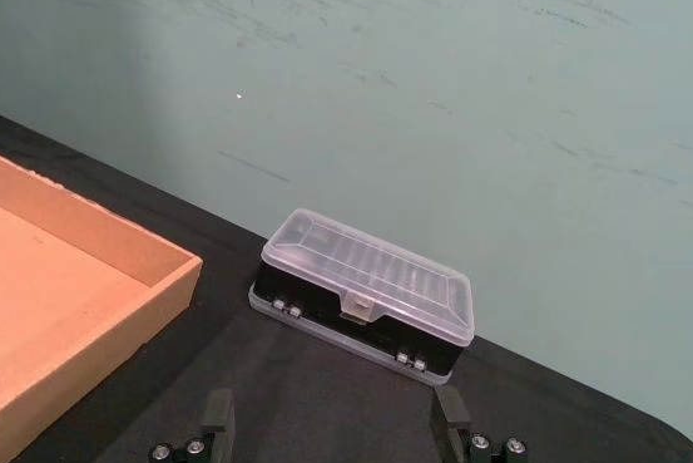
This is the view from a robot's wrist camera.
Query: What distance is the box located at (30, 289) from the camera at?
Result: Estimated at 305 mm.
Query: The plastic case, length end to end?
Result: Around 152 mm, longest side.
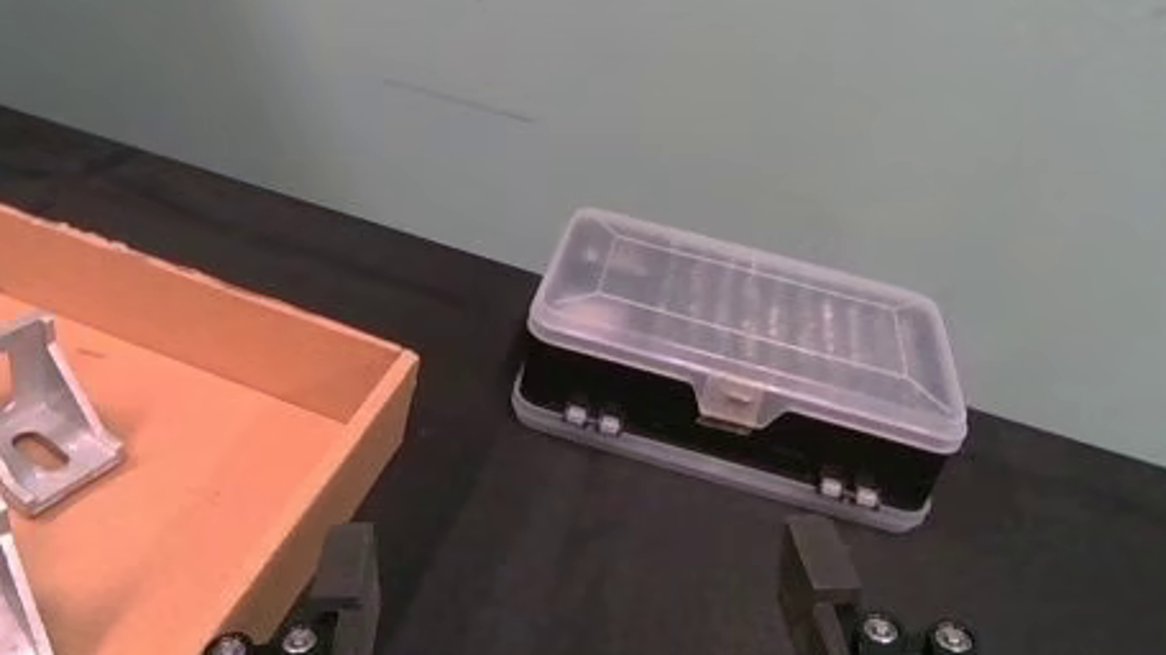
Query: What distance is the box located at (259, 413) from the camera at?
Result: Estimated at 357 mm.
